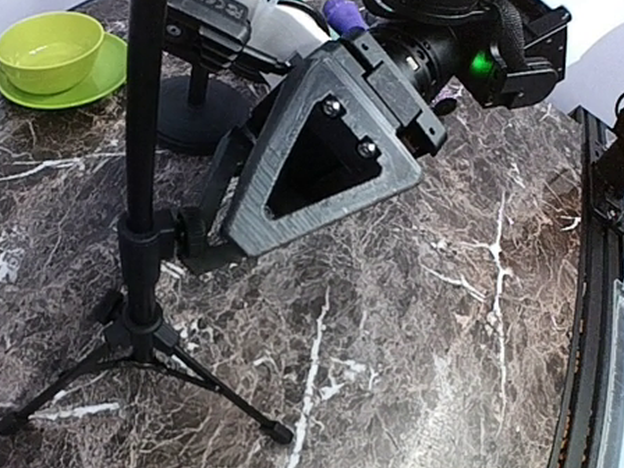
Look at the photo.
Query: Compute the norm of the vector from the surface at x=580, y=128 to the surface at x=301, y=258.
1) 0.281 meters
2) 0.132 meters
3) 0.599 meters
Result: 3
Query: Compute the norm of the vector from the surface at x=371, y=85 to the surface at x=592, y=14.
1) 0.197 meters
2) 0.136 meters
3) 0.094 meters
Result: 1
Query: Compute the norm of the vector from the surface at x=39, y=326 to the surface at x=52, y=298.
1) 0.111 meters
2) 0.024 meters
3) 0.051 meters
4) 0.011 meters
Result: 2
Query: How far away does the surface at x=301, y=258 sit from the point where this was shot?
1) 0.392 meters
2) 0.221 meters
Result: 1
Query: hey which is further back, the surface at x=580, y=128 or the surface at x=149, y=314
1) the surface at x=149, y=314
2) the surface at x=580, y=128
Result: 2
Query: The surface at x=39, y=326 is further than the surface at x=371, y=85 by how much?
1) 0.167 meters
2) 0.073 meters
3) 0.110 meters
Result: 3
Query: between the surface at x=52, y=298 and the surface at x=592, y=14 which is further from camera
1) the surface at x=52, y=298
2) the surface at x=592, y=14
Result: 1
